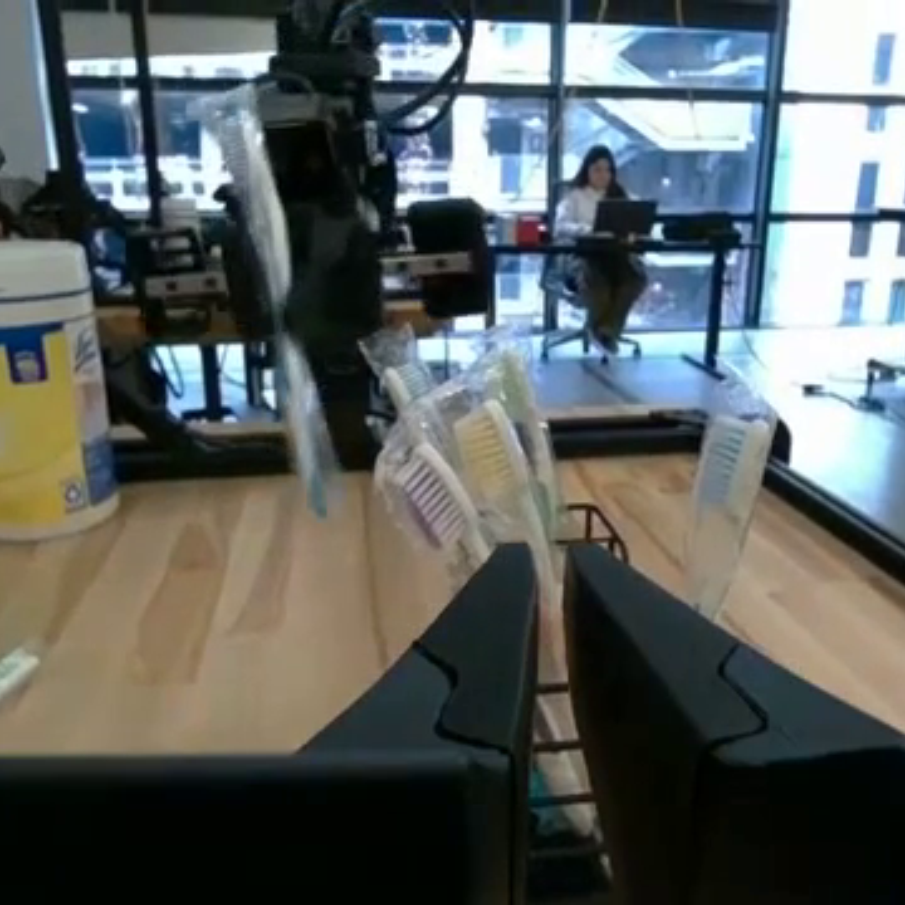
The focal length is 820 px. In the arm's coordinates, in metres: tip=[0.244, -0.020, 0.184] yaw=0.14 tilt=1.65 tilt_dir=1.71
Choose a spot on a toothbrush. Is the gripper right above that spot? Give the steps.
Toothbrush: pixel (3, 677)
Spot straight below the gripper: below the picture
Offset right in the picture ≈ -0.273 m
Offset up in the picture ≈ 0.280 m
Picture right, in the arm's axes = (cos(yaw), sin(yaw)) = (cos(0.14), sin(0.14)) = (0.990, 0.140)
Picture up, in the arm's axes = (-sin(yaw), cos(yaw)) = (-0.140, 0.990)
Move = offset right × picture right + offset up × picture up = -0.273 × (0.990, 0.140) + 0.280 × (-0.140, 0.990) = (-0.309, 0.239) m
New position = tip + move = (0.244, -0.020) + (-0.309, 0.239) = (-0.065, 0.219) m
Length of the move = √((-0.309)² + 0.239²) = 0.391 m
Lined up (within 0.02 m)? 0.391 ≥ 0.02, so no
